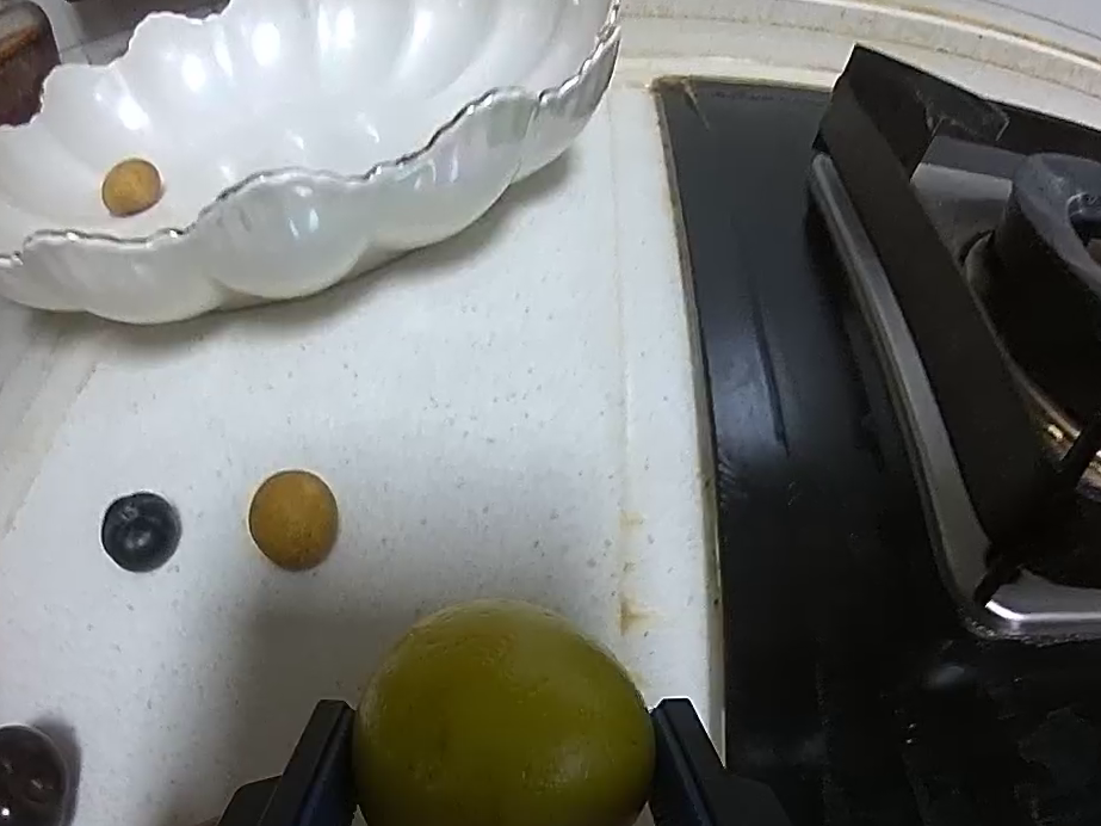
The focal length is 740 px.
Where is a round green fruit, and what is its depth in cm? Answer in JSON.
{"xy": [501, 750], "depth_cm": 9.4}
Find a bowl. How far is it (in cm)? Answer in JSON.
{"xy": [328, 130], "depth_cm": 31.1}
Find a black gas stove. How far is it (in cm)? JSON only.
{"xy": [965, 405], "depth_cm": 14.0}
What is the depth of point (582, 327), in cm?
21.7
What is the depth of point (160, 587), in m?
0.179
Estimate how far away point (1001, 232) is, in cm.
18.2
